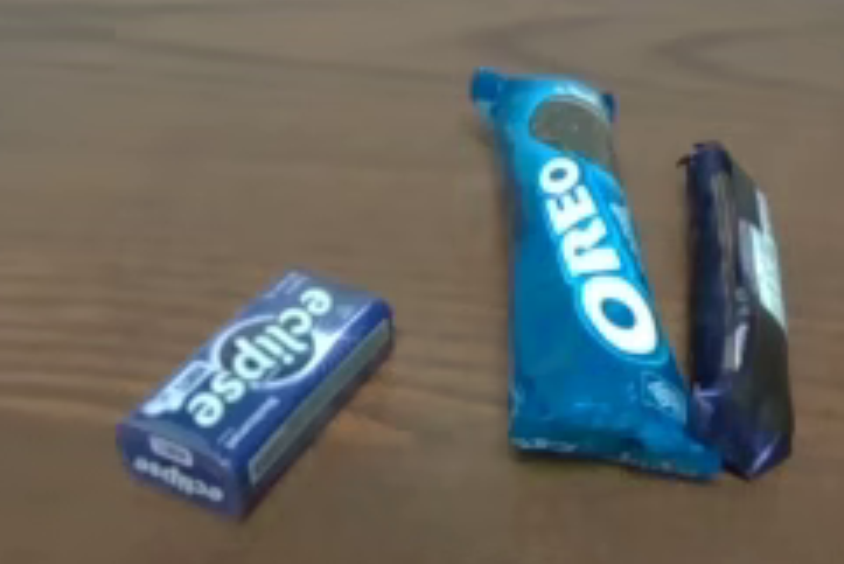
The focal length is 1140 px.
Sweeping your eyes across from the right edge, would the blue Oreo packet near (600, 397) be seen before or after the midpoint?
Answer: before
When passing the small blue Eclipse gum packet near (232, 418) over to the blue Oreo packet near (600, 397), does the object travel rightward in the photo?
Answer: yes
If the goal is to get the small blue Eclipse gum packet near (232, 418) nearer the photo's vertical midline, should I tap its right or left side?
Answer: left
